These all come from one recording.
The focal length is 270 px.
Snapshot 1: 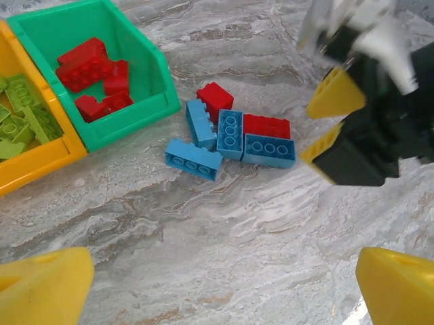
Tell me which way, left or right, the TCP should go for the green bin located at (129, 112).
left
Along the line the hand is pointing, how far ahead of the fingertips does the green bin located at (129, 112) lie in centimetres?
22.7 cm
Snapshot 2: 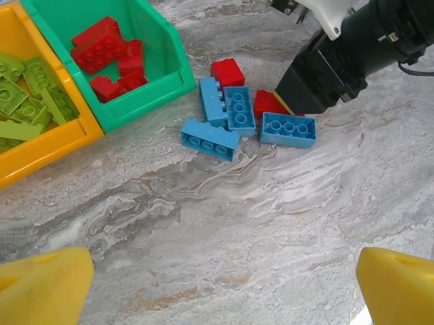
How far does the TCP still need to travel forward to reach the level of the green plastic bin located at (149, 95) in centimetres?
23.3 cm
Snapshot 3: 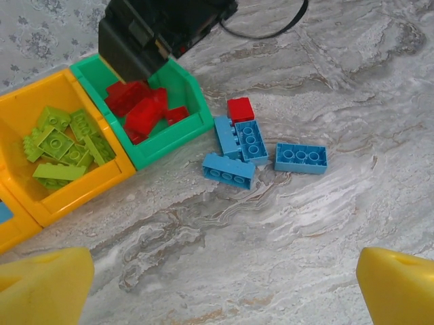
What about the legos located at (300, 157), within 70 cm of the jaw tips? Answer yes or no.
yes
